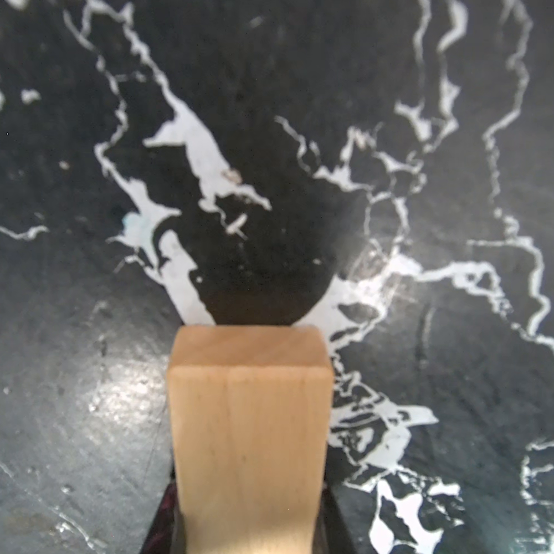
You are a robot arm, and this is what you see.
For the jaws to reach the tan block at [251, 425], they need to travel 1 mm to the left, 39 mm up and 14 mm back.
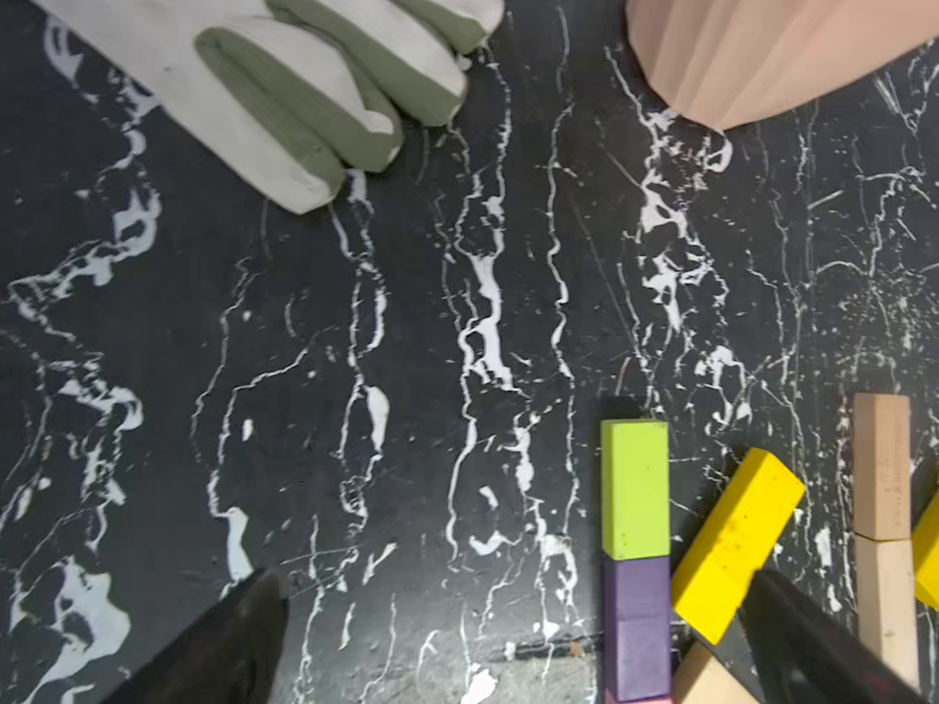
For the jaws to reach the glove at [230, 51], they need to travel 127 mm to the left, 97 mm up and 171 mm forward.
